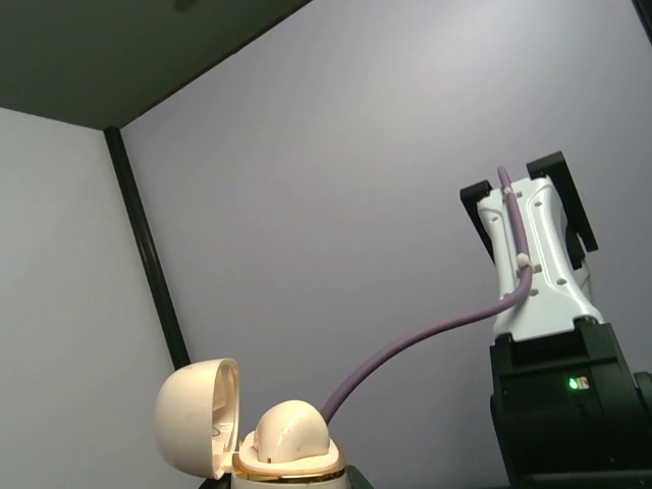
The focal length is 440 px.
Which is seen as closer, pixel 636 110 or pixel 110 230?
pixel 636 110

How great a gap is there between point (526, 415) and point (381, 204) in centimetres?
60.3

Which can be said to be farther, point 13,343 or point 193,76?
point 193,76

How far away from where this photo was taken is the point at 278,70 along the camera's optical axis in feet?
2.935

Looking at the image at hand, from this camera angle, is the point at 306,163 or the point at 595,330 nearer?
the point at 595,330

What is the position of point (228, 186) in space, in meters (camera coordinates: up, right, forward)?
(0.125, -0.213, 0.952)

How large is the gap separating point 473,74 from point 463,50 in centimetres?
4.6

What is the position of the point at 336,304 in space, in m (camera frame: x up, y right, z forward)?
(-0.115, 0.019, 0.861)

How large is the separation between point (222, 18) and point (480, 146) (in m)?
0.559

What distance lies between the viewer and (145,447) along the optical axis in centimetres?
85.8

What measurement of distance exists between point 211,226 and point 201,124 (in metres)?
0.230

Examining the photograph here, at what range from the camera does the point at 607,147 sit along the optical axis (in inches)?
27.14

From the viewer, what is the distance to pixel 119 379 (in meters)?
0.858

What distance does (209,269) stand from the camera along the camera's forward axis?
98.1cm

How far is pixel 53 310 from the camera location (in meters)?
0.778

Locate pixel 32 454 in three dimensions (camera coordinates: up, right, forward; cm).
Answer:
(-33.7, -47.0, 66.2)

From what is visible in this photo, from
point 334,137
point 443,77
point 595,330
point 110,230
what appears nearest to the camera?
point 595,330

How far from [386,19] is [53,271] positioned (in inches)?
30.60

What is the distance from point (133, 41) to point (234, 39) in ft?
0.683

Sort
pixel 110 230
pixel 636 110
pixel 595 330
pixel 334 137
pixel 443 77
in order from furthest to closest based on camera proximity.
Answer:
pixel 110 230 → pixel 334 137 → pixel 443 77 → pixel 636 110 → pixel 595 330

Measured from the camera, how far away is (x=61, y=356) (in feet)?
2.507

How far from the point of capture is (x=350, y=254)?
2.776 ft

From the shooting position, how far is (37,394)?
0.700 m
